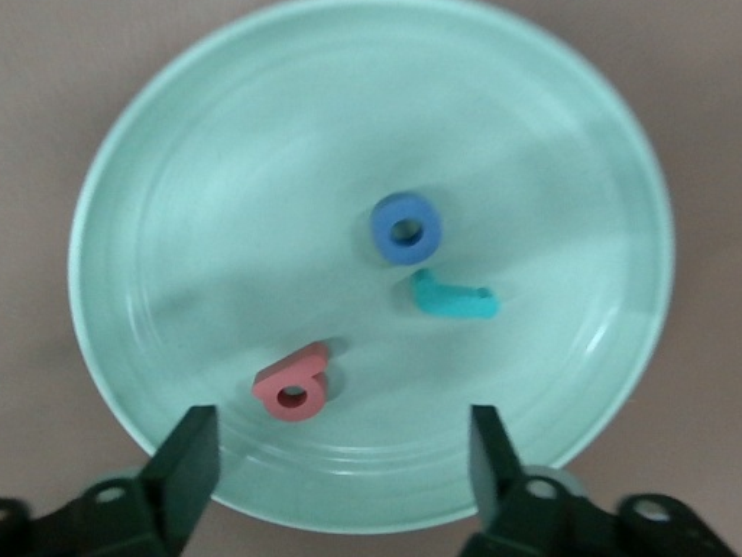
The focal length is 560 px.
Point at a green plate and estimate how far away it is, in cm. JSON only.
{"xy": [201, 125], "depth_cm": 17.0}
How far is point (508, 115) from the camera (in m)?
0.181
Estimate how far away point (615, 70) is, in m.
0.190
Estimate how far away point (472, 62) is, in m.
0.172
